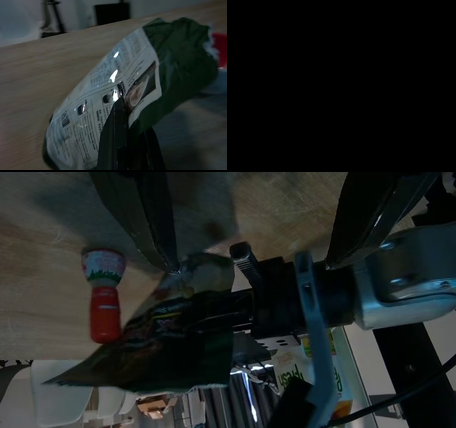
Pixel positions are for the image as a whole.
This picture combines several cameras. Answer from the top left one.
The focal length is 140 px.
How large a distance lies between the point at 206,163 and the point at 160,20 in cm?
16.4

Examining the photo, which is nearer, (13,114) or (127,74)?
(127,74)

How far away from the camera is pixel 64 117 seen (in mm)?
144

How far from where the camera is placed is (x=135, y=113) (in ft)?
0.256

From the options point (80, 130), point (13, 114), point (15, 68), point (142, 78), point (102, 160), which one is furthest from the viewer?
point (15, 68)

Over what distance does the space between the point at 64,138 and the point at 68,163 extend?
0.022m

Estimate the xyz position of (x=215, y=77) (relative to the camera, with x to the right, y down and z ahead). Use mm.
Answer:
(47, -3, 65)

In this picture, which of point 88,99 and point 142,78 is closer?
point 142,78

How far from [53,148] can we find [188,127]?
173mm

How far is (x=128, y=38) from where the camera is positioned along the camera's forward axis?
0.135 metres

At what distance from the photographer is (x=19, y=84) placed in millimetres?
322

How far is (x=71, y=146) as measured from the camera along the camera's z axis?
12.5 centimetres

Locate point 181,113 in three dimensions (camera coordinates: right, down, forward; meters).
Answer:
(0.103, 0.044, 0.212)

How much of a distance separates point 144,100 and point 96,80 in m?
0.070

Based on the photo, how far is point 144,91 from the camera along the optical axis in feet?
0.268

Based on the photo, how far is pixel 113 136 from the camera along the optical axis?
7.0cm

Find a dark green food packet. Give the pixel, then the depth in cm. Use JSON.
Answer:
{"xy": [134, 88], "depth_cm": 9.7}

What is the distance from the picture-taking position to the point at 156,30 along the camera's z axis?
0.108 m
